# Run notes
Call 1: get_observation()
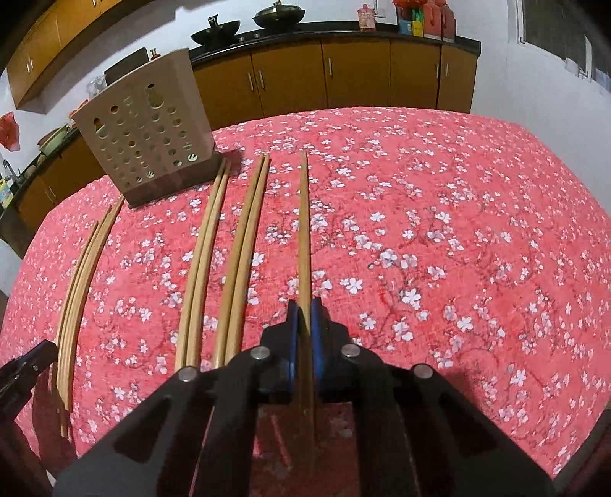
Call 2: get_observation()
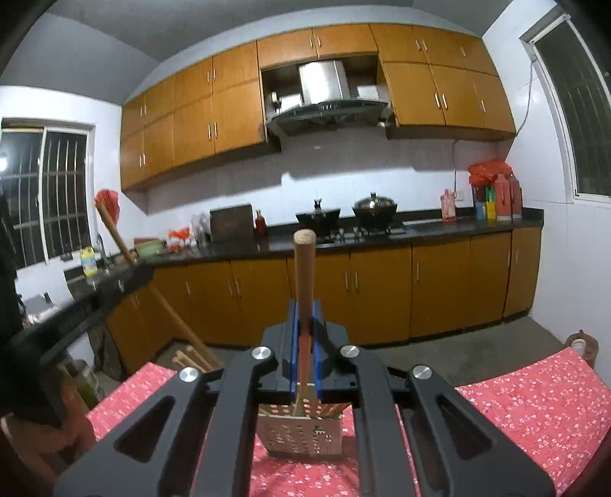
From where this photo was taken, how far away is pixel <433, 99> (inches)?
That's 48.2 inches.
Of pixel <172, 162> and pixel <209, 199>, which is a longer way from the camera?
The farther one is pixel <209, 199>.
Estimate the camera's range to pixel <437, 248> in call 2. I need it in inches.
Depth: 49.2 inches.
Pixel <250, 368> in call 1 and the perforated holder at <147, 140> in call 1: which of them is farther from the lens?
That's the perforated holder at <147, 140> in call 1.
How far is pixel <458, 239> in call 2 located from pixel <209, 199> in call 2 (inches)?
approx 80.4 inches
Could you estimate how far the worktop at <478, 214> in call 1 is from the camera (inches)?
Close to 6.2 inches.
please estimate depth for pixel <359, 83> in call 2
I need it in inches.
I'd estimate 63.4 inches.
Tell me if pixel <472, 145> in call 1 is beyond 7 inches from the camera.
yes
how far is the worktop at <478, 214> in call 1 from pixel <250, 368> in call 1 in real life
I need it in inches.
That's roughly 7.9 inches.
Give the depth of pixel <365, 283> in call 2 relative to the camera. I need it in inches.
Close to 53.6 inches.
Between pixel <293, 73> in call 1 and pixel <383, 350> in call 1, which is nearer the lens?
Pixel <383, 350> in call 1, by the look of it.
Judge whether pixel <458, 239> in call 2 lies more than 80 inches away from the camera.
no
